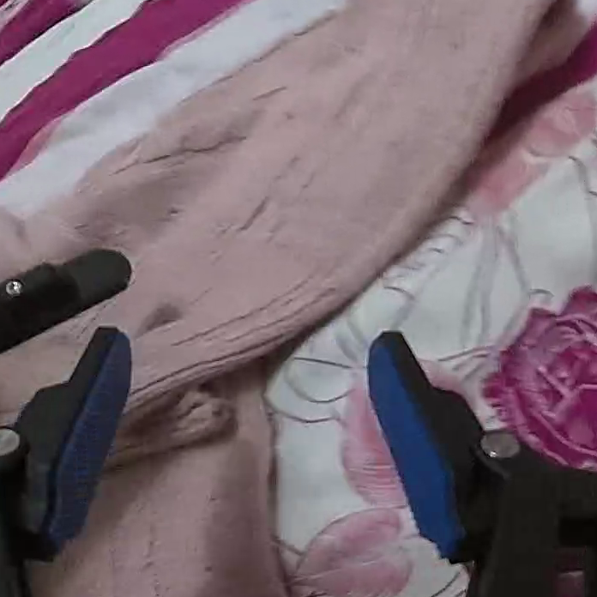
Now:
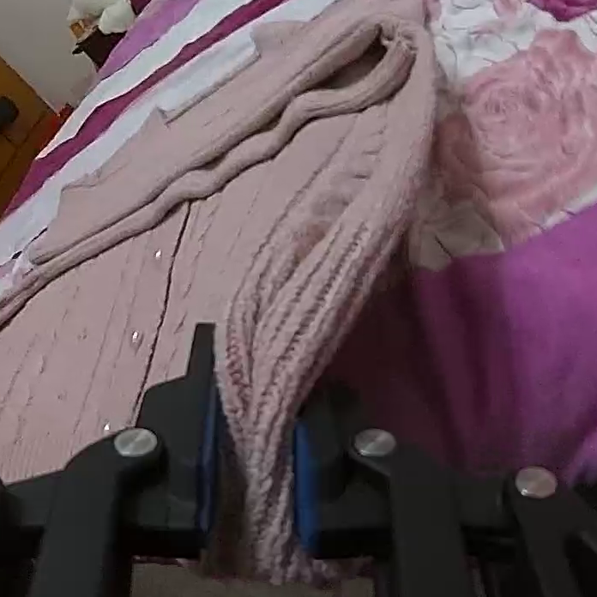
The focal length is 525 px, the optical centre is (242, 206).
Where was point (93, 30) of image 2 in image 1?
out of view
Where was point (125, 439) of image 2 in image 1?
on the gripper
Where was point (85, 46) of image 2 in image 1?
out of view
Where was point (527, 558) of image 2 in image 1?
on the gripper
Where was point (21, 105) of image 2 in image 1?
out of view
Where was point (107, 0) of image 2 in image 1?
out of view
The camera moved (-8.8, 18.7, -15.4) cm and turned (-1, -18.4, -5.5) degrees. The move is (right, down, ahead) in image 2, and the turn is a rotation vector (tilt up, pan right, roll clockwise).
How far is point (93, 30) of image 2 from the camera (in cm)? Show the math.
Match in image 1: out of view, so can't triangulate
Depth by eye ≈ 201.0 cm
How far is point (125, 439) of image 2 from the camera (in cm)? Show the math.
Match in image 1: it moves with the camera, so can't triangulate
Depth by eye ≈ 8.3 cm
